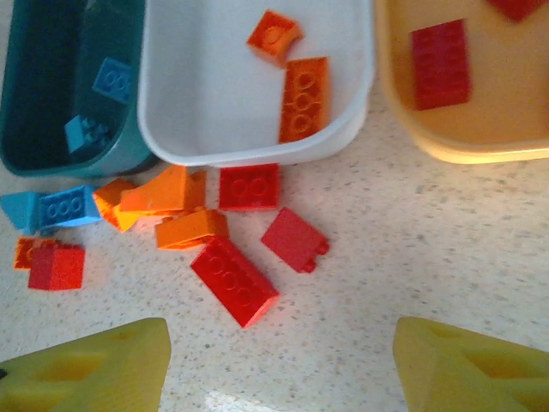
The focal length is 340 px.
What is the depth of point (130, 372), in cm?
7.1
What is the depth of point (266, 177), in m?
0.243
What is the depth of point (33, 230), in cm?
32.6
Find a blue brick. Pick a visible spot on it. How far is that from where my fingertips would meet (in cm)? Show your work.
Where the fingertips would meet: at (280, 334), depth ≈ 9.3 cm
Blue brick: at (113, 81), depth ≈ 31.0 cm
Forward = object depth − fingertip depth = 31.0 − 9.3 = 21.7 cm
Right of the fingertips ≈ -15.2 cm
Down from the fingertips ≈ -15.4 cm
Total distance = √(forward² + right² + down²) = √(21.7² + (-15.2)² + (-15.4)²) = 30.6 cm
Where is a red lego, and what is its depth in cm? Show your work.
Position in the image: (290, 236)
Edges: (272, 224), (315, 257)
Size in the image = √((315 − 272)² + (257 − 224)²) = 54 px
True size ≈ 3.9 cm
Distance from the camera = focal length × true size ÷ size in the image = 340 × 3.9 ÷ 54 = 24.6 cm
